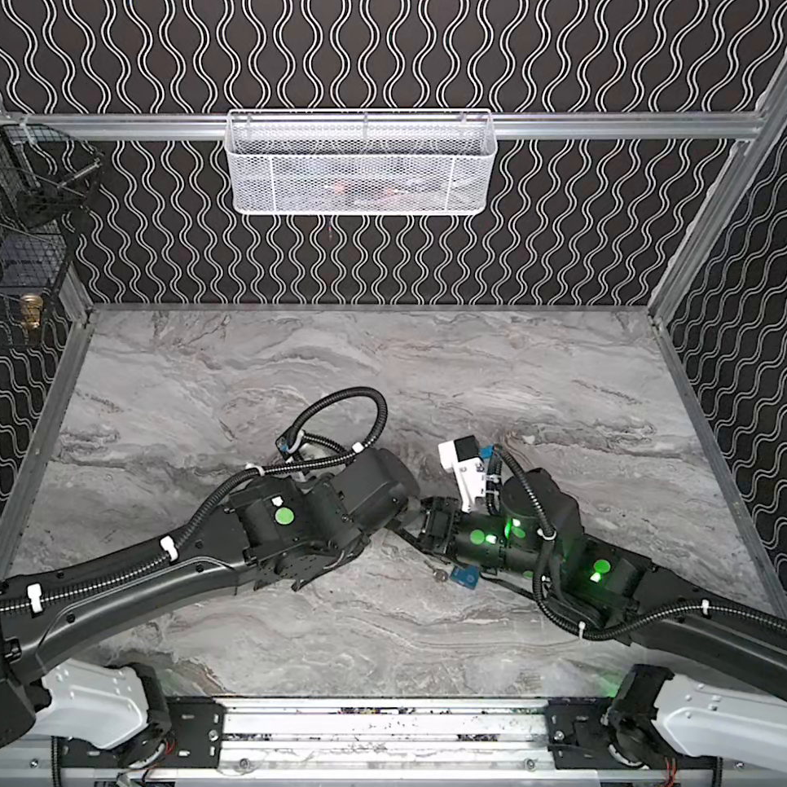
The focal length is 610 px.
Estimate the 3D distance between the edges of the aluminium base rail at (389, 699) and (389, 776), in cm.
8.3
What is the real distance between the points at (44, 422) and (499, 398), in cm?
82.8
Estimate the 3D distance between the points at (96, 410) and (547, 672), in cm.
82.1
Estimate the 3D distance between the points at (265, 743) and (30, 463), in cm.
61.6
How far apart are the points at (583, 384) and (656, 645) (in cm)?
63.0
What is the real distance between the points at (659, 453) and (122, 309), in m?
1.040
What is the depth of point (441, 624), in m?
0.848
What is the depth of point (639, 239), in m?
1.131
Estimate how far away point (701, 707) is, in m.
0.605
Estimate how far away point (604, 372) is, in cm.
113.2
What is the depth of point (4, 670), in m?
0.395
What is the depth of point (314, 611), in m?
0.857
